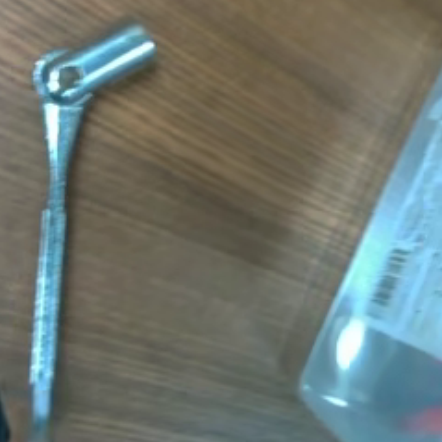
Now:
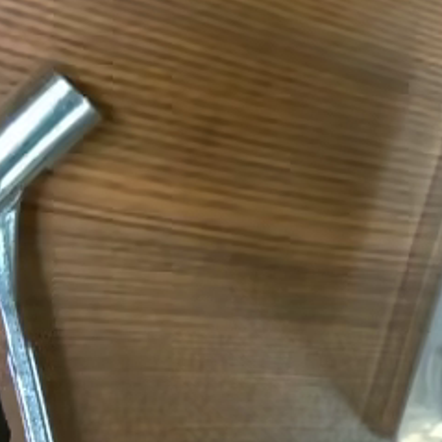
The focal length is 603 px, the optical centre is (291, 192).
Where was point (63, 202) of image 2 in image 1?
[105, 120]
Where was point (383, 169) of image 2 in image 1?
[325, 161]
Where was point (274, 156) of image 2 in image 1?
[254, 130]
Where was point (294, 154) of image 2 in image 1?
[267, 132]
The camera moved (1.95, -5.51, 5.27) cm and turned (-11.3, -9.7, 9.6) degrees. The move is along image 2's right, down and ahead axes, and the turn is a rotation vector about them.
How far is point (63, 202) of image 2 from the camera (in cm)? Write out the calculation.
In image 1: (105, 120)
Lens distortion: small
Corrected for the turn = (105, 120) rotated by (11.3, 9.7, -9.6) degrees = (188, 25)
Parallax in y = 25 - 202 = -177 px
Pixels from centre = 25 - 192 = -167 px
Depth = (focal length * move down - pixels from centre * move ahead) / parallax = (603 * (-5.51) - (-167) * 5.27) / (-177) = (-3322.53 - (-880.09)) / (-177) = -2442.44 / (-177) = 13.8 cm
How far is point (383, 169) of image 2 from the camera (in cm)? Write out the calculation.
In image 1: (325, 161)
Lens distortion: small
Corrected for the turn = (325, 161) rotated by (11.3, 9.7, -9.6) degrees = (416, 22)
Parallax in y = 22 - 169 = -147 px
Pixels from centre = 22 - 192 = -170 px
Depth = (focal length * move down - pixels from centre * move ahead) / parallax = (603 * (-5.51) - (-170) * 5.27) / (-147) = (-3322.53 - (-895.9)) / (-147) = -2426.63 / (-147) = 16.5 cm
